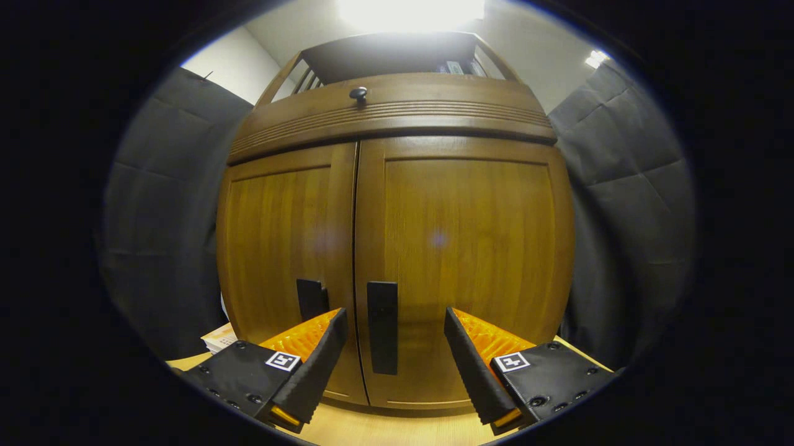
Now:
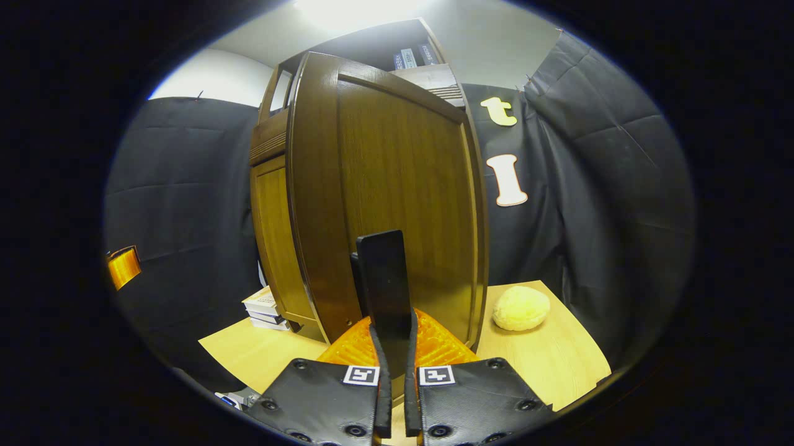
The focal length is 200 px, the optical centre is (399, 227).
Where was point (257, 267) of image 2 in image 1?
[219, 296]
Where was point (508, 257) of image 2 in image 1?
hidden
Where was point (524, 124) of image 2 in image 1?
hidden
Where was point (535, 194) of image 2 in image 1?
hidden
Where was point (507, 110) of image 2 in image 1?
hidden
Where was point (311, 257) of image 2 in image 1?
moved
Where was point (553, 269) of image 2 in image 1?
hidden
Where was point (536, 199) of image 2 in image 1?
hidden
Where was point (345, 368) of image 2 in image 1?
on the gripper
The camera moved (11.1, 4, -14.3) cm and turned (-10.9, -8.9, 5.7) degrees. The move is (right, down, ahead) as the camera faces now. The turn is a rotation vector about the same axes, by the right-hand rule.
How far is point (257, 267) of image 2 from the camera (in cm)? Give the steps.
Same point in image 1: (219, 296)
Lens distortion: too large to triangulate
Depth ≈ 94.1 cm
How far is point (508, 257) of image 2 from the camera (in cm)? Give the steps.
Same point in image 1: hidden, so can't triangulate
Depth ≈ 94.5 cm
